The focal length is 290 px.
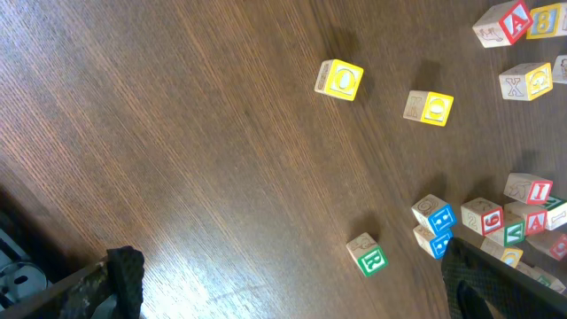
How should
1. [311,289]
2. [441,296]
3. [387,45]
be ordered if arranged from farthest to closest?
[441,296] > [311,289] > [387,45]

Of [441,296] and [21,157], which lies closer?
[21,157]

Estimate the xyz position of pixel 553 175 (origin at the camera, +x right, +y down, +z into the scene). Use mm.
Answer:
(364, 21, 385)

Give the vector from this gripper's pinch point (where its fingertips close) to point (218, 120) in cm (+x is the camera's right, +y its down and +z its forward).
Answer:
(-6.2, -7.1, 18.0)

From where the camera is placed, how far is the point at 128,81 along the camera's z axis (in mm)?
251

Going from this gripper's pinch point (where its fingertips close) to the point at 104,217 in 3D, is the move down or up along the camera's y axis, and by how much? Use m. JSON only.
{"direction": "down", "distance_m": 0.022}

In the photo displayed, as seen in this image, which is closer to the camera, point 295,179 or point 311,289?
point 295,179

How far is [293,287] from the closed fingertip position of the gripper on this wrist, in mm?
278

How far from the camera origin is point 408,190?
34.3cm

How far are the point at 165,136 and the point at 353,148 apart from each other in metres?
0.192

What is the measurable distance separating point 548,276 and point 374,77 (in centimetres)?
38.8

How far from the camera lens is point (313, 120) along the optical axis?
11.62 inches

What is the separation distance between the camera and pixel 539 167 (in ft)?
1.235

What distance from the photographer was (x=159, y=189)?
281mm

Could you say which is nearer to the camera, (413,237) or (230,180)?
(230,180)

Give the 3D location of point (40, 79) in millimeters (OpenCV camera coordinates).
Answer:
(-203, -67, 237)

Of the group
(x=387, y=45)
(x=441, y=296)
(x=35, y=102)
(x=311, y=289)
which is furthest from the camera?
(x=441, y=296)

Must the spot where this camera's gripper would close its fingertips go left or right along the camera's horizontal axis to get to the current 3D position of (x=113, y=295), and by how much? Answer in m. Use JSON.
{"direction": "left", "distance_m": 0.044}

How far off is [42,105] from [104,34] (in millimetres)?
81

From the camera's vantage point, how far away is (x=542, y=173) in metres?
0.379

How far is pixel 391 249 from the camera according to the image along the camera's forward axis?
36.1 centimetres

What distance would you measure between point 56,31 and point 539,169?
0.556 metres

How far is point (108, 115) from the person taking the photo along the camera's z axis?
0.836 ft

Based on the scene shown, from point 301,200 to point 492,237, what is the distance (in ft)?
0.863

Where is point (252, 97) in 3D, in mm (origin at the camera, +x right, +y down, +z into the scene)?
(-30, -60, 277)

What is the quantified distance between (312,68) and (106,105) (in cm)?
19.1

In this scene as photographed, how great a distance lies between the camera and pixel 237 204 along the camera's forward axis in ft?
0.993
